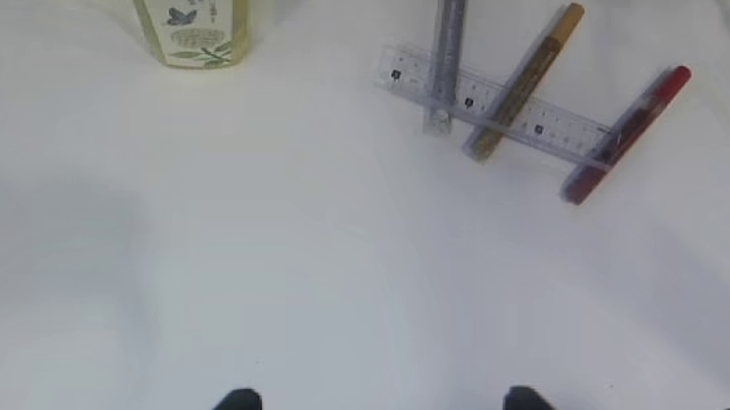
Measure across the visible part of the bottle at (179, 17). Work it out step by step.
Real span ~ 5.8 cm
Edge pixels: (138, 17), (249, 17)
Apparent span = 249 - 138 = 111 px
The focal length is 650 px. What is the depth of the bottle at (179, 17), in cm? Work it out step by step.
Distance from the camera = focal length * real span / apparent span = 650 * 5.8 / 111 = 34.0 cm
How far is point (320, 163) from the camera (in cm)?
41.0
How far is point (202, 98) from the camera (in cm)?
40.0
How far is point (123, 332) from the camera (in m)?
0.378
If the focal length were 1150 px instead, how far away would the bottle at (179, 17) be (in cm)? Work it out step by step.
Distance from the camera = focal length * real span / apparent span = 1150 * 5.8 / 111 = 60.1 cm
